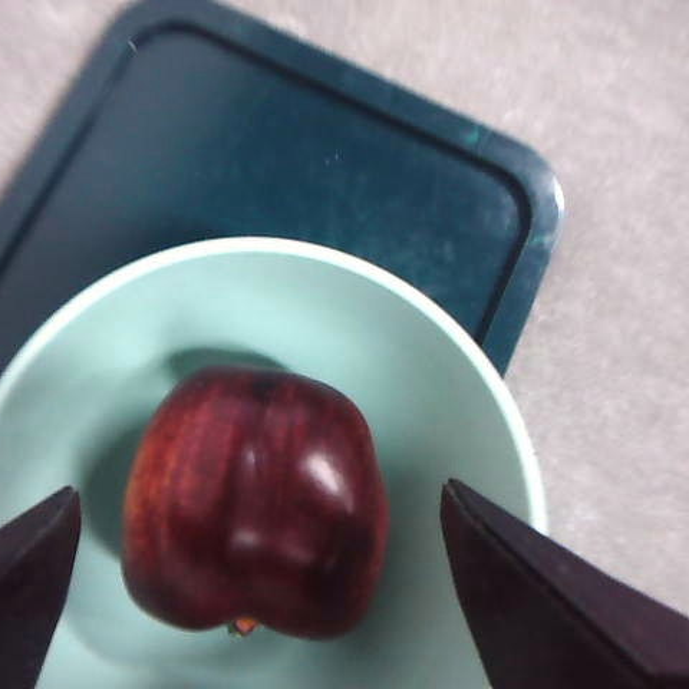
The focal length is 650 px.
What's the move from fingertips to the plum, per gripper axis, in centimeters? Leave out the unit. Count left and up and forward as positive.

[0.3, -1.1, 1.6]

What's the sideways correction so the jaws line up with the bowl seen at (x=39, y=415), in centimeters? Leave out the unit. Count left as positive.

5.5

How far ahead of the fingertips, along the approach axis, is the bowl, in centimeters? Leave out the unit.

3.8

